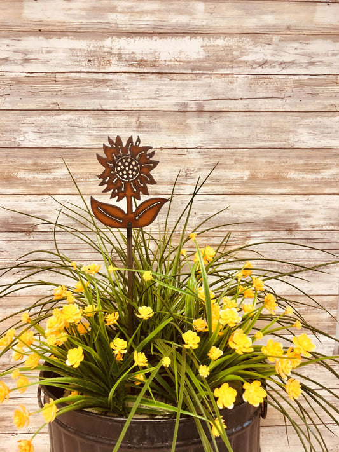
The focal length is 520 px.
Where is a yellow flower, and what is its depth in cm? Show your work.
Position in the image: (254, 393)
Endpoints: (247, 381), (259, 404)
Apparent span = √((259 − 247)² + (404 − 381)²) = 26 px
Real span ≈ 3.2 cm
Distance from the camera = focal length × real span ÷ apparent span = 520 × 3.2 ÷ 26 = 64.0 cm
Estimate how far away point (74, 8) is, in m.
0.974
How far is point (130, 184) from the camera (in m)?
0.716
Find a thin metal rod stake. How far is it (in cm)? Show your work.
Position in the image: (130, 277)
Endpoints: (130, 221), (131, 335)
Apparent span = √((131 − 130)² + (335 − 221)²) = 114 px
Real span ≈ 16.2 cm
Distance from the camera = focal length × real span ÷ apparent span = 520 × 16.2 ÷ 114 = 73.9 cm
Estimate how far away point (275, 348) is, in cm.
67.4
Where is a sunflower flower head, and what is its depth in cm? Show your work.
Position in the image: (126, 168)
Endpoints: (119, 136), (128, 196)
Apparent span = √((128 − 119)² + (196 − 136)²) = 61 px
Real span ≈ 8.3 cm
Distance from the camera = focal length × real span ÷ apparent span = 520 × 8.3 ÷ 61 = 70.8 cm
